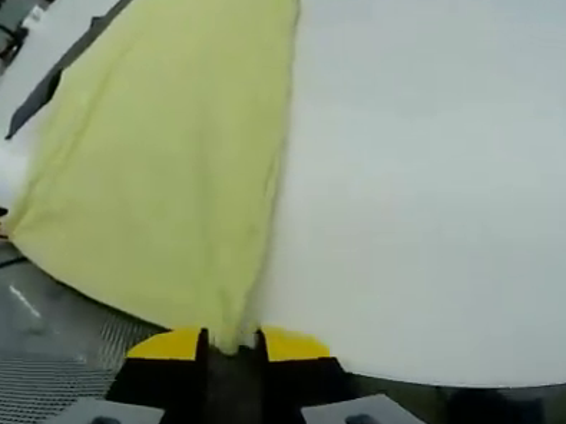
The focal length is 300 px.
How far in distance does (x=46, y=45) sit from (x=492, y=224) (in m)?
0.968

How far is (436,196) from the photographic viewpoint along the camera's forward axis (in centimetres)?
11.2

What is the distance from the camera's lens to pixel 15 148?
38.3 cm

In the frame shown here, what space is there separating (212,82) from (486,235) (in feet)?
0.578

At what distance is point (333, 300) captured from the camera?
11.8cm

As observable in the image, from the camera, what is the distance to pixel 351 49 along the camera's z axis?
0.147 meters

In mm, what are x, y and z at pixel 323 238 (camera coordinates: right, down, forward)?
(17, 11, 128)

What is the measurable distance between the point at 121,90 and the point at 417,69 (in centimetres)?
24.5

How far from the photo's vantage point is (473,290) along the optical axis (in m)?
0.096

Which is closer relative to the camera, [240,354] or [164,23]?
[240,354]

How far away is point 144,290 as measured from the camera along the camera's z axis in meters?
0.158

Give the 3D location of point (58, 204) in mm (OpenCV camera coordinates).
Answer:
(-214, -5, 234)

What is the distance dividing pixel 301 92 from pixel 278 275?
0.094 meters

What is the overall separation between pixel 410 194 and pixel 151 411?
0.383 feet

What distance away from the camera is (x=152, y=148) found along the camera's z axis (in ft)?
0.622

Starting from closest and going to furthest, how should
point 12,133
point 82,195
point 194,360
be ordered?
1. point 194,360
2. point 82,195
3. point 12,133

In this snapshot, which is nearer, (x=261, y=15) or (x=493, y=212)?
(x=493, y=212)

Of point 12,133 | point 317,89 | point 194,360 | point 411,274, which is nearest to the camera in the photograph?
point 194,360

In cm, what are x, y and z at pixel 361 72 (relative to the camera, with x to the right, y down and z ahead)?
(4.3, -7.0, 14.1)

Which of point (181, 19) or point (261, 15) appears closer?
point (261, 15)

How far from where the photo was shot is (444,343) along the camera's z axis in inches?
3.75

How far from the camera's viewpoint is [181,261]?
0.153 metres

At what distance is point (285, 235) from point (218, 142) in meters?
0.068
